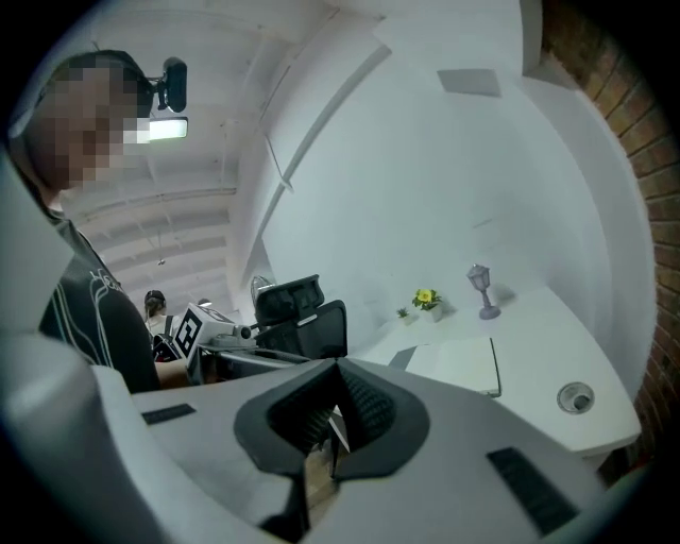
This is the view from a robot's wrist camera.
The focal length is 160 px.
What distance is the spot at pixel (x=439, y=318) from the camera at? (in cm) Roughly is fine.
around 61 centimetres
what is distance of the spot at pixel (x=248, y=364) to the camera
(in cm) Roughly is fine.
around 14 centimetres
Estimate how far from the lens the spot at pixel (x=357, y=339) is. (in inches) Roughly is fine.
around 45 inches
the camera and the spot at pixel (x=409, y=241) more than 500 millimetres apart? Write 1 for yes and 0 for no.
1
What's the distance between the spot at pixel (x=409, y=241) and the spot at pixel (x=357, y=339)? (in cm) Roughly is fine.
around 79 centimetres
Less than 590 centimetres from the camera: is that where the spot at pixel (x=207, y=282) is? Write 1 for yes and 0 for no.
1
